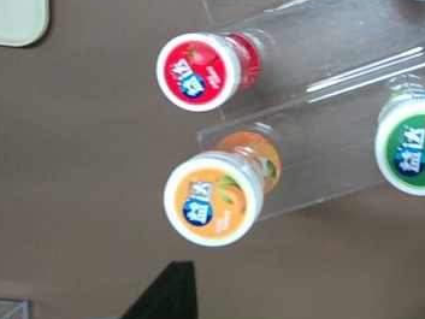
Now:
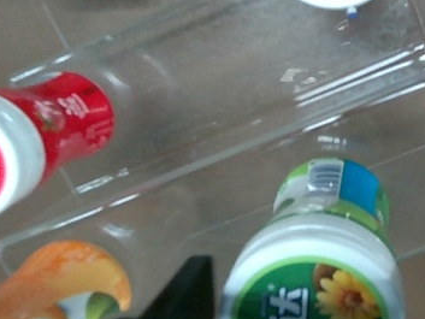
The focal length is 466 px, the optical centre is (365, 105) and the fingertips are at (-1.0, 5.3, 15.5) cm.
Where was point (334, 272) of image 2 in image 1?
out of view
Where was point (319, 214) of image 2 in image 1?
out of view
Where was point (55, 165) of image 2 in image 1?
[241, 85]
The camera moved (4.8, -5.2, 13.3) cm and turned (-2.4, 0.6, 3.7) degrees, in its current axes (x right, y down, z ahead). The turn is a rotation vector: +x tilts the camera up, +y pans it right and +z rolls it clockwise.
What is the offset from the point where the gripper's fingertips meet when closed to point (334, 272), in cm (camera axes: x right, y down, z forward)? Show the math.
Same point in image 1: out of view, so can't triangulate
Depth ≈ 13.1 cm
Right of the camera = (x − centre x) × depth ÷ focal length = (334 − 365) × 13.1 ÷ 466 = -0.9 cm
Down from the camera = (y − centre y) × depth ÷ focal length = (272 − 105) × 13.1 ÷ 466 = 4.7 cm
Offset = (right, down, depth) − fingertips = (-0.9, 4.7, 13.1) − (-1.0, 5.3, 15.5) = (0.1, -0.6, -2.4) cm
Between the fingers? yes
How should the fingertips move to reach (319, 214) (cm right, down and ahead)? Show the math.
Same point in image 1: out of view, so can't triangulate
Depth ≈ 14.8 cm
Right of the camera = (x − centre x) × depth ÷ focal length = (319 − 365) × 14.8 ÷ 466 = -1.5 cm
Down from the camera = (y − centre y) × depth ÷ focal length = (214 − 105) × 14.8 ÷ 466 = 3.5 cm
Offset = (right, down, depth) − fingertips = (-1.5, 3.5, 14.8) − (-1.0, 5.3, 15.5) = (-0.5, -1.8, -0.7) cm
Between the fingers? no
